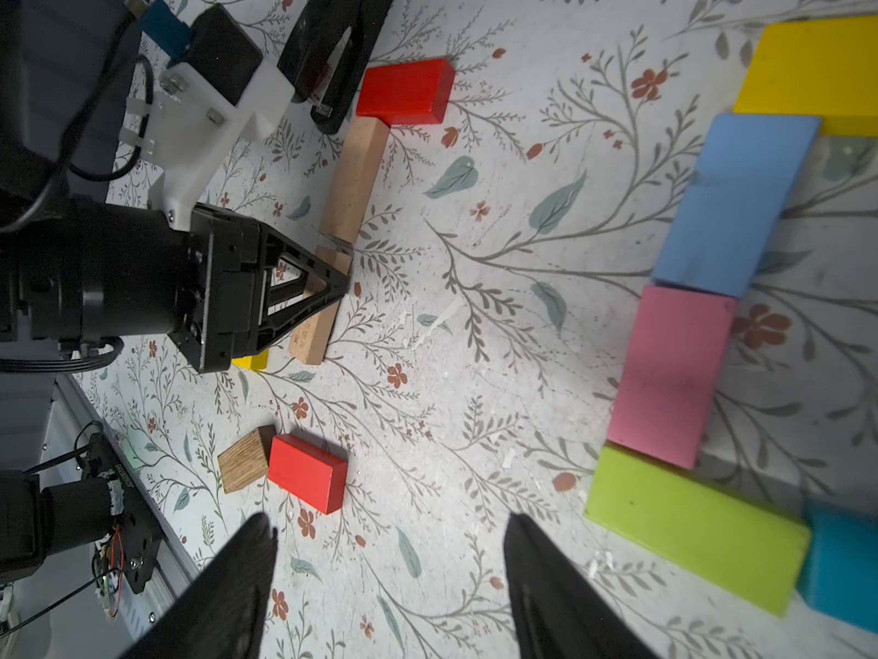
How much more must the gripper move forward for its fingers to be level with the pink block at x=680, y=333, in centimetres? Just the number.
6
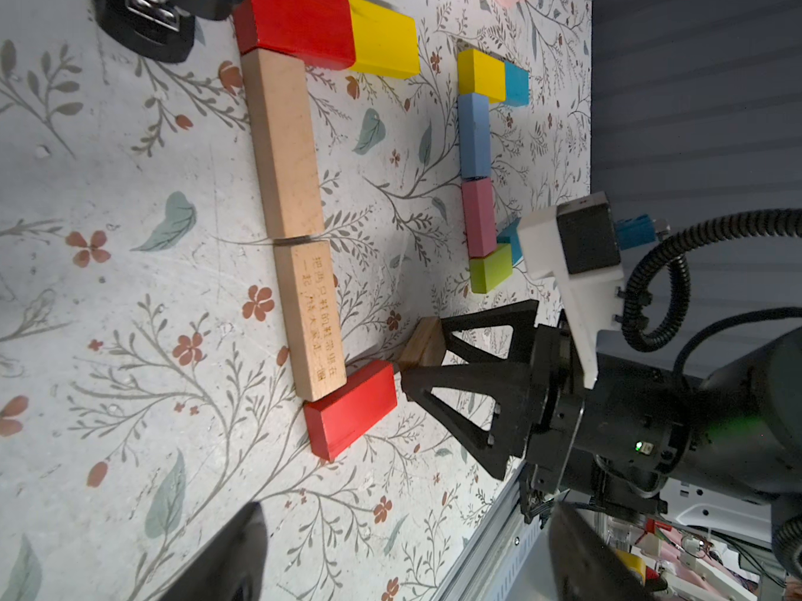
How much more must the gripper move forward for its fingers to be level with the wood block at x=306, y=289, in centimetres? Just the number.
11
